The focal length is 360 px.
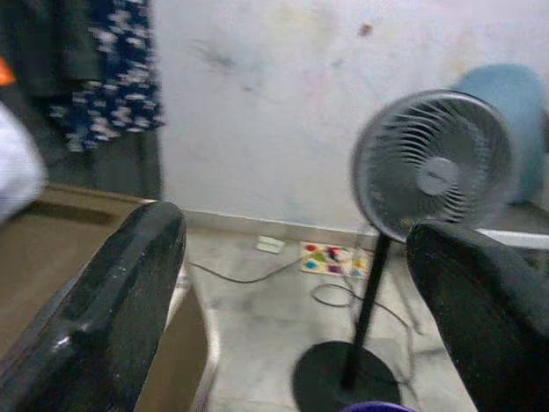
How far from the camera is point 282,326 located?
1096 mm

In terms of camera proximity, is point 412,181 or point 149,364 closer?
point 149,364

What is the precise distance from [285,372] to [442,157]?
69.1 centimetres

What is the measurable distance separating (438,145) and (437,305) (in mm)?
553

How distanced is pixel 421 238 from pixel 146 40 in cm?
111.4

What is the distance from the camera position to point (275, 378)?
94.0 cm

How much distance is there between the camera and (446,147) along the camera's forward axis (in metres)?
0.577

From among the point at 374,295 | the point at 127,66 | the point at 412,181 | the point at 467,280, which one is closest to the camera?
the point at 467,280

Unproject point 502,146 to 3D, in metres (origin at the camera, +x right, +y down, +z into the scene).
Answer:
(0.367, -0.096, 0.569)

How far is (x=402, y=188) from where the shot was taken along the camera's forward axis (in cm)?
60.8

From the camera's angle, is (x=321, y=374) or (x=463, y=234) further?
(x=321, y=374)

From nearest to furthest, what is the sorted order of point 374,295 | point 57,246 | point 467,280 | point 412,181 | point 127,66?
point 467,280
point 57,246
point 412,181
point 374,295
point 127,66

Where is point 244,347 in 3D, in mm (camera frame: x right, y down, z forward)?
(-86, 400, 1012)

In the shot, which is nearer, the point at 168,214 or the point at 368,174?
the point at 168,214

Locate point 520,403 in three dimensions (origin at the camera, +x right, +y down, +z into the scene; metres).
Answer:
(0.043, 0.035, 0.062)

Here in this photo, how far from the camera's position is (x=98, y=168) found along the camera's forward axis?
1029mm

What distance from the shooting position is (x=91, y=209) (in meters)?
0.345

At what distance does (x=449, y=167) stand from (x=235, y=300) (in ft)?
2.681

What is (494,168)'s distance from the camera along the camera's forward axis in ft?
1.921

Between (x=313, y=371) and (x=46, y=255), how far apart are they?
2.672ft

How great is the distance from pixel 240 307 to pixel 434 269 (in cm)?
111.7

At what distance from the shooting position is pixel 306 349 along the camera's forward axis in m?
1.033

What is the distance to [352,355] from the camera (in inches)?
34.21
